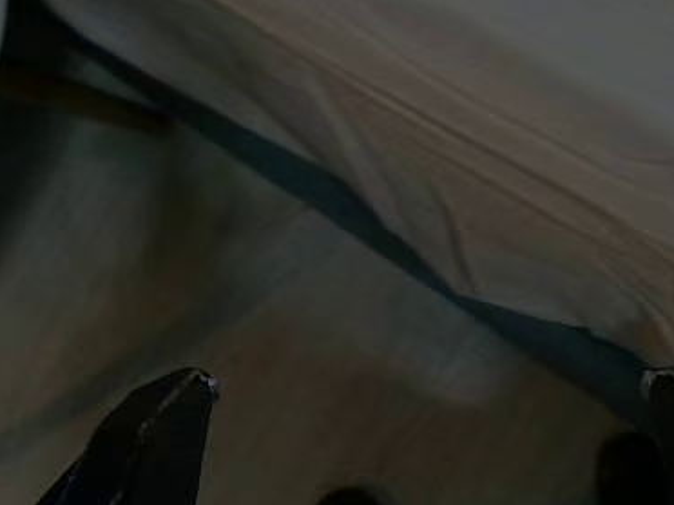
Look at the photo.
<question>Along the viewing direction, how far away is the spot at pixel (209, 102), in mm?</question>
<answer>Roughly 387 millimeters</answer>
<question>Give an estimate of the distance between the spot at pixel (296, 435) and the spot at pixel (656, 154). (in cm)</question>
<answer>Roughly 49.4 centimeters</answer>
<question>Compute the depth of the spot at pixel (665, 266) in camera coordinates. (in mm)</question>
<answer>Roughly 265 millimeters</answer>
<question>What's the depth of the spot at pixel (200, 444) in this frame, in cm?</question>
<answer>Roughly 10.4 centimeters</answer>
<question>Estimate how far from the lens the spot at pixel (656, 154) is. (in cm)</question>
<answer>Roughly 25.2 centimeters</answer>
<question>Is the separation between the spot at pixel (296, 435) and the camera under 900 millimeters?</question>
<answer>Yep</answer>
